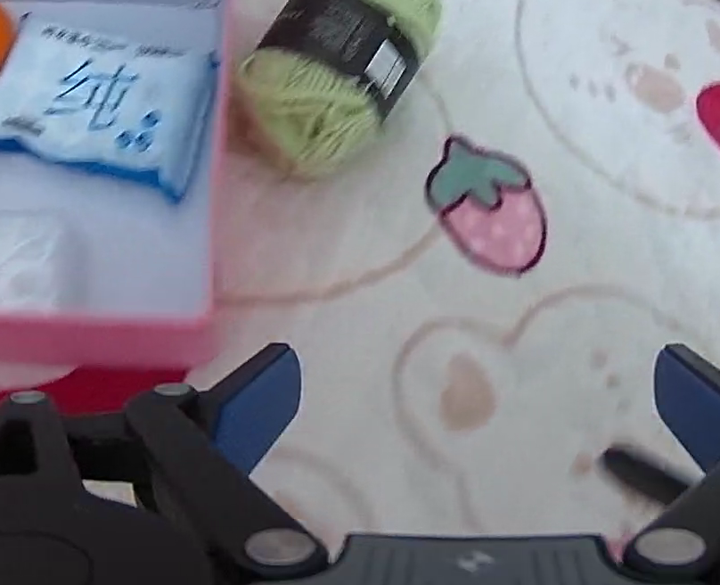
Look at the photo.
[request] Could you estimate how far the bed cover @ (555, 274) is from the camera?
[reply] 35 cm
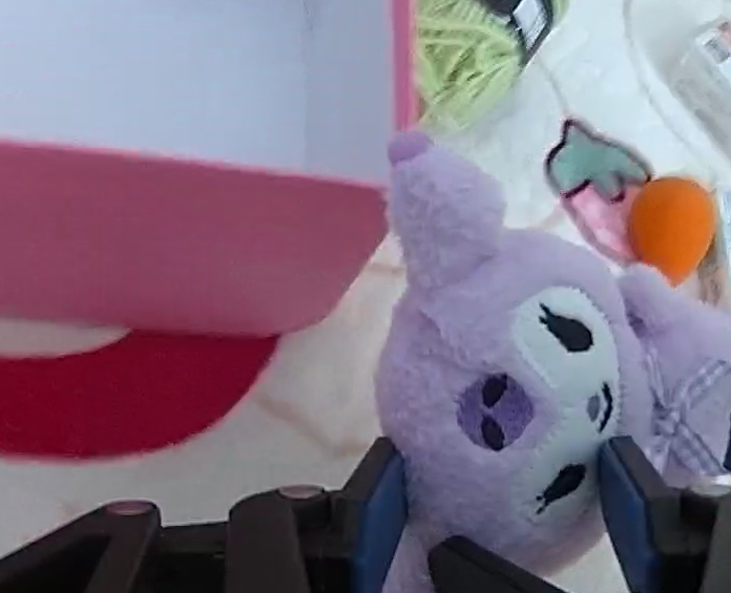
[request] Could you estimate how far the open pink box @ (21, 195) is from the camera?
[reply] 18 cm
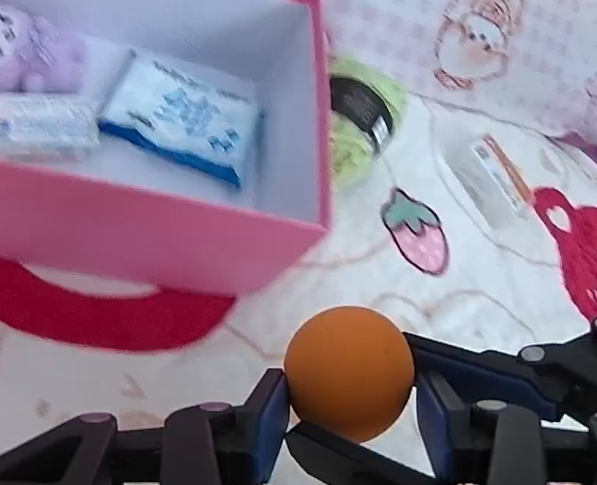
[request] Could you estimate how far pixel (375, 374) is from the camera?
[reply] 14 cm
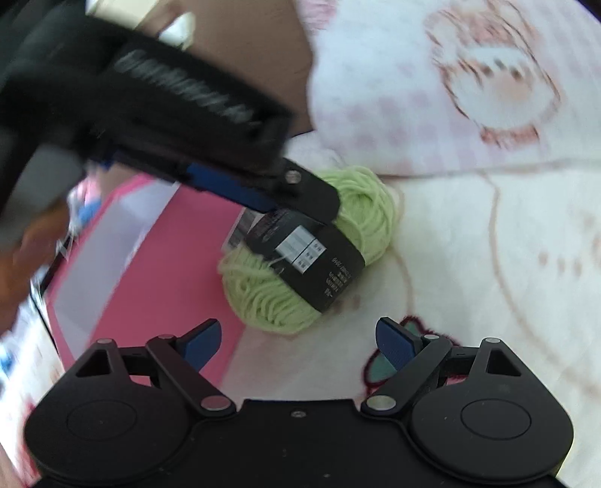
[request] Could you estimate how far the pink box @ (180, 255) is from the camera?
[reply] 17 cm
